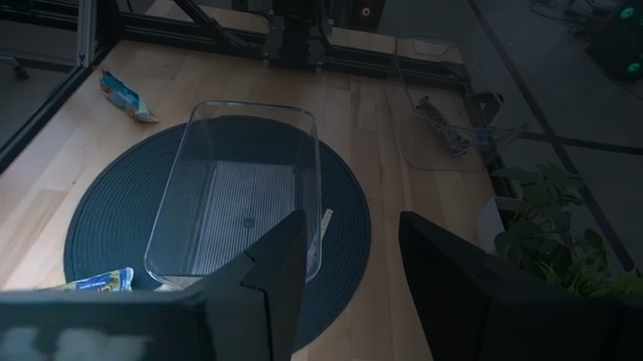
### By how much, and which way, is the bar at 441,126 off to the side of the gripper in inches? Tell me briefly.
Just about 6.5 inches right.

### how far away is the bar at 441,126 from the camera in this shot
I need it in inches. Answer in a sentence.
The bar at 441,126 sits about 18.8 inches away.

